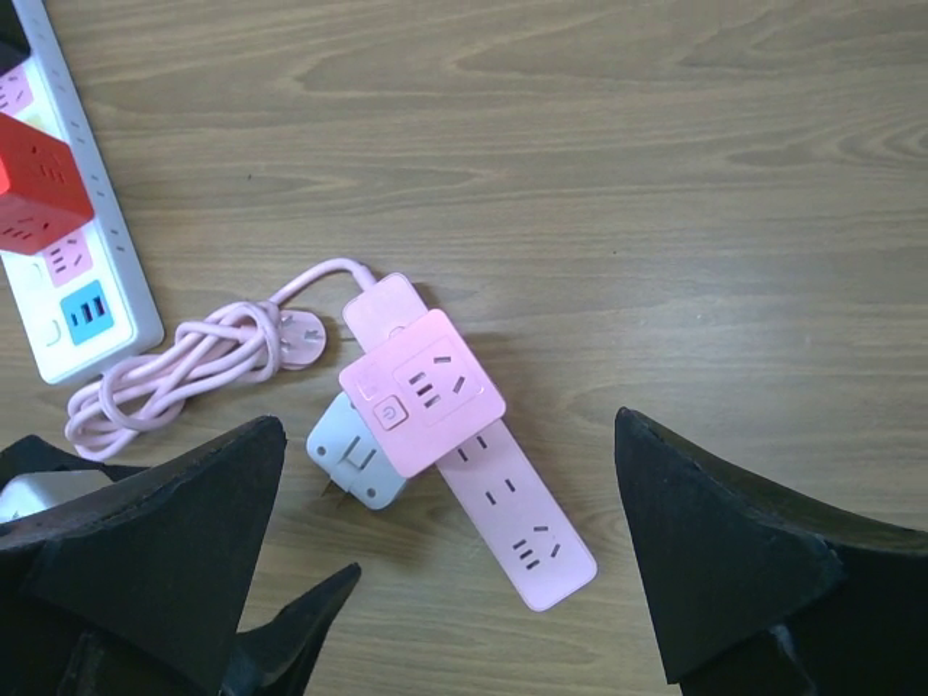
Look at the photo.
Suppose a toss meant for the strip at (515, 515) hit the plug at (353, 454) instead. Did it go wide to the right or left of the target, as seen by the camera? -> Left.
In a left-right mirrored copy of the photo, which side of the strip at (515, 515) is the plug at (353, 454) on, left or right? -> Right.
